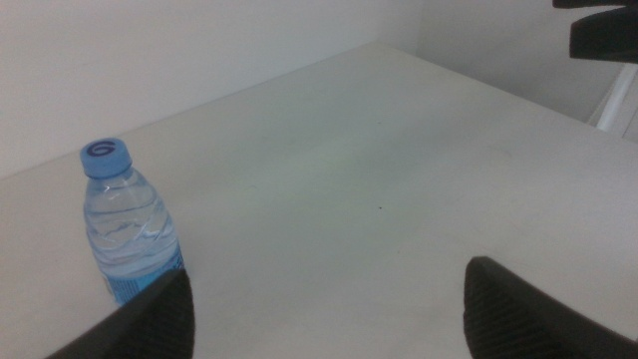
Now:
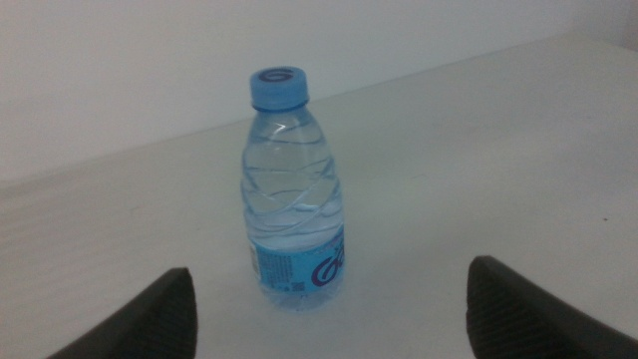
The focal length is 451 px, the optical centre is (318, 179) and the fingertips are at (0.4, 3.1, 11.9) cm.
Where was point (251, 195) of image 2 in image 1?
[95, 238]
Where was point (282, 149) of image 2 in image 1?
[115, 197]
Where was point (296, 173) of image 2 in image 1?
[131, 212]
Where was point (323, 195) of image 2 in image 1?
[161, 222]
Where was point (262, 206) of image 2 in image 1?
[106, 245]
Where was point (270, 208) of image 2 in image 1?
[113, 246]
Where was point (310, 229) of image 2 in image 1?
[155, 250]
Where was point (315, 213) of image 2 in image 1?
[158, 237]
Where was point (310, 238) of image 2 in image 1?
[156, 257]
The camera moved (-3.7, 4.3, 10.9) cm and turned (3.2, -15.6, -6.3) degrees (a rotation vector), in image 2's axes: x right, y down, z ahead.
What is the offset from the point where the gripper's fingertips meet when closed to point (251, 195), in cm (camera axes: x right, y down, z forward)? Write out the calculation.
Match in image 1: (95, 238)
Lens distortion: small
Corrected for the turn = (95, 238) rotated by (-3.2, 15.6, 6.3) degrees = (226, 241)
Parallax in y = 241 − 195 = 46 px
Pixels from centre = 241 − 179 = 62 px
Depth = (focal length × move down − pixels from centre × move ahead) / parallax = (451 × 4.3 − 62 × 10.9) / 46 = (1939.3 − 675.8) / 46 = 1263.5 / 46 = 27.5 cm
Right of the camera = (x − centre x) × depth / focal length = (251 − 318) × 27.5 / 451 = -4.1 cm
Down from the camera = (y − centre y) × depth / focal length = (195 − 179) × 27.5 / 451 = 1.0 cm
From the fingertips = (right, down, depth) − fingertips = (-4.1, 1.0, 27.5) − (0.4, 3.1, 11.9) = (-4.5, -2.1, 15.6) cm
Between the fingers? no
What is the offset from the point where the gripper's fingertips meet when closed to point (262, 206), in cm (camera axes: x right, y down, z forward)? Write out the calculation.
Match in image 1: (106, 245)
Lens distortion: small
Corrected for the turn = (106, 245) rotated by (-3.2, 15.6, 6.3) degrees = (234, 249)
Parallax in y = 249 − 206 = 43 px
Pixels from centre = 249 − 179 = 70 px
Depth = (focal length × move down − pixels from centre × move ahead) / parallax = (451 × 4.3 − 70 × 10.9) / 43 = (1939.3 − 763) / 43 = 1176.3 / 43 = 27.4 cm
Right of the camera = (x − centre x) × depth / focal length = (262 − 318) × 27.4 / 451 = -3.4 cm
Down from the camera = (y − centre y) × depth / focal length = (206 − 179) × 27.4 / 451 = 1.6 cm
From the fingertips = (right, down, depth) − fingertips = (-3.4, 1.6, 27.4) − (0.4, 3.1, 11.9) = (-3.8, -1.5, 15.5) cm
Between the fingers? no
